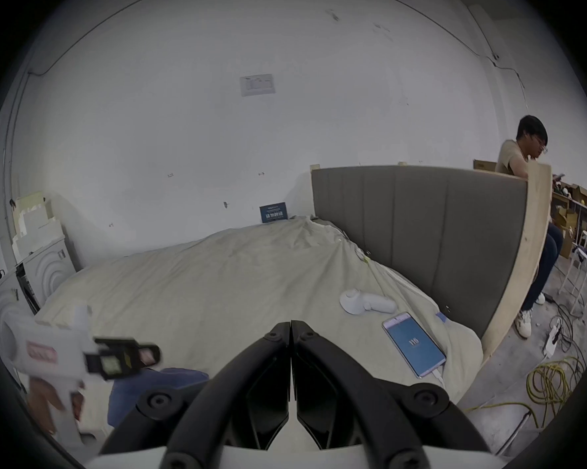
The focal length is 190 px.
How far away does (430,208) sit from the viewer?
12.78 inches

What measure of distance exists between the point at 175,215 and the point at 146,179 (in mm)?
340

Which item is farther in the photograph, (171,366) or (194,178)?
(194,178)

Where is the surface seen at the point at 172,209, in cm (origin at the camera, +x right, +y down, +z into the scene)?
(-82.0, -17.5, 110.4)

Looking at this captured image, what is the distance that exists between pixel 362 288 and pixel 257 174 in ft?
3.26

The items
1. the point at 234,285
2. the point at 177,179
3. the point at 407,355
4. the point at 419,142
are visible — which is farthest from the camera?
the point at 419,142

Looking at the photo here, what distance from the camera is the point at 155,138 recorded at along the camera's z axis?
934mm

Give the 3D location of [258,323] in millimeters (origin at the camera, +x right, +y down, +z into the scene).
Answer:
(-82, 208, 405)

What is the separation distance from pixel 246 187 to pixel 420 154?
1.59m

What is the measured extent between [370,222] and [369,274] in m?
0.17

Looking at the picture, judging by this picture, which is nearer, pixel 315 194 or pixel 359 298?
pixel 359 298

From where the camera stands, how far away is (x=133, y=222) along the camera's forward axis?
1.04 metres

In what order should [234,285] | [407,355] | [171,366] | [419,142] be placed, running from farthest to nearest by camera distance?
[419,142], [234,285], [171,366], [407,355]

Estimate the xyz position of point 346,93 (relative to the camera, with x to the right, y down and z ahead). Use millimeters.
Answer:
(393, -1070, 1125)

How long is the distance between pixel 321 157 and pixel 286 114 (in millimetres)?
386

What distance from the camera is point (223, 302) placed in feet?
1.61

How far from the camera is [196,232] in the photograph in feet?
3.89

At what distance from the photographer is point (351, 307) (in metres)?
0.39

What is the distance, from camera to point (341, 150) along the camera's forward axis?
49.60 inches

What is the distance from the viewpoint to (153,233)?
3.623 ft

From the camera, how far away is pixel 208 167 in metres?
1.09

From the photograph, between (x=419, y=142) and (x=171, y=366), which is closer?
(x=171, y=366)

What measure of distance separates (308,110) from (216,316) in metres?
1.31
